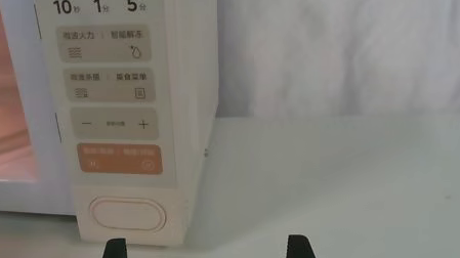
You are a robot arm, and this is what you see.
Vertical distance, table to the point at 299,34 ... 8.7 cm.
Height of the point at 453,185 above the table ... 0.0 cm.
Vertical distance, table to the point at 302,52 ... 6.2 cm.
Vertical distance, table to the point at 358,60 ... 4.9 cm.
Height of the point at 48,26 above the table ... 17.6 cm.
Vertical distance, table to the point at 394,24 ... 9.9 cm.
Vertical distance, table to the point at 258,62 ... 4.8 cm.
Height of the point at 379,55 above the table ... 5.7 cm.
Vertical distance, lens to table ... 22.3 cm.
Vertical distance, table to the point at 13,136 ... 4.9 cm.
